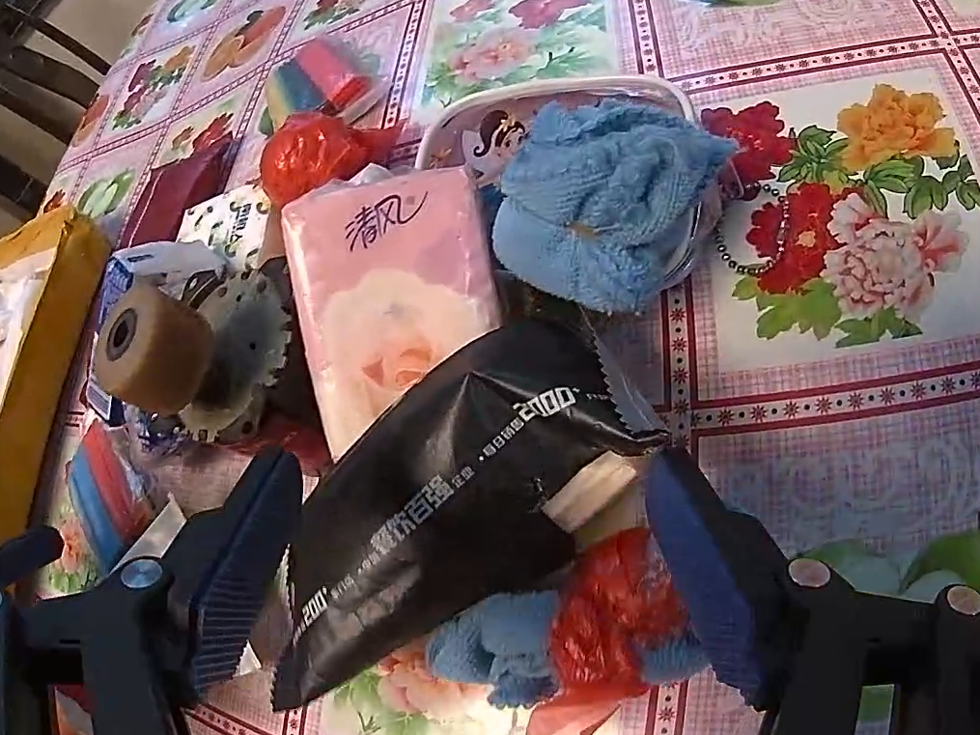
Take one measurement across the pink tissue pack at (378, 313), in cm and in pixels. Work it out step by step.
Physical size ~ 5.5 cm
Edge pixels: (300, 328), (495, 292)
Size in the image = sqrt((495 - 300)**2 + (328 - 292)**2) = 198 px
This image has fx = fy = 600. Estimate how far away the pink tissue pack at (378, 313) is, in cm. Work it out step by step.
Distance = focal length * physical size / size in the image = 600 * 5.5 / 198 = 16.7 cm
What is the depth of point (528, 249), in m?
0.148
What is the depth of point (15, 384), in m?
0.283
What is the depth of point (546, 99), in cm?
18.4
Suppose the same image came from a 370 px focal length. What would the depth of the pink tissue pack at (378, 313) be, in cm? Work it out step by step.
Distance = focal length * physical size / size in the image = 370 * 5.5 / 198 = 10.3 cm
